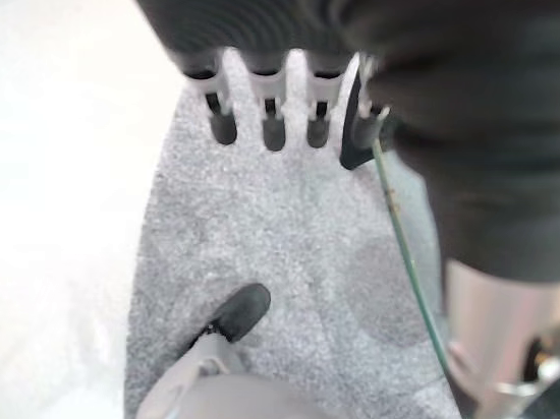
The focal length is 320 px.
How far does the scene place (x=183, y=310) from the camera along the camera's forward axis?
58.8cm

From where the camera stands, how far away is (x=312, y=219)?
26.39 inches

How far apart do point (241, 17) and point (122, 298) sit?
62.7 cm

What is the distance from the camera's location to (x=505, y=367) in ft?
0.280

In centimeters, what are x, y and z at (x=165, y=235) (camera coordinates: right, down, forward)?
(-22.2, 5.1, 62.9)

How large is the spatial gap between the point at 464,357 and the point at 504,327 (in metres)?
0.025

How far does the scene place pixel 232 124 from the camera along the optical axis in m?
0.145

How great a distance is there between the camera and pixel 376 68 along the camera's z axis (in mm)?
63

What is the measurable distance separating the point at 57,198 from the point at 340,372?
0.638m

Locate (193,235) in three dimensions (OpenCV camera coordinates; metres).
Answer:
(-0.169, 0.052, 0.634)

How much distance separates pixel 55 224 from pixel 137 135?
23.4cm

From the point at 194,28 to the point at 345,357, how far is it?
615 millimetres

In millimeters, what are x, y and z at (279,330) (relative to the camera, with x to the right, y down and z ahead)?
(0, 228, 592)

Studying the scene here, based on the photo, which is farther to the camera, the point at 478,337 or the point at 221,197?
the point at 221,197

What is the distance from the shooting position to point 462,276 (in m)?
0.076

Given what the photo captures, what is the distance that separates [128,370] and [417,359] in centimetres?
52.4

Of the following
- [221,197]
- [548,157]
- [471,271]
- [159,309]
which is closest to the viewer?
[548,157]

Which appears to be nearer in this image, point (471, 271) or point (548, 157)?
point (548, 157)

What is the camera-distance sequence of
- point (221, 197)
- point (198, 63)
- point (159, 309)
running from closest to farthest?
point (198, 63)
point (159, 309)
point (221, 197)

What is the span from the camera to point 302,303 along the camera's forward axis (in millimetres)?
610

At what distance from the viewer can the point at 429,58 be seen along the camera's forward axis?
0.161ft

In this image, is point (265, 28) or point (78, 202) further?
point (78, 202)

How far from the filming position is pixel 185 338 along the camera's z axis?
57.3 cm
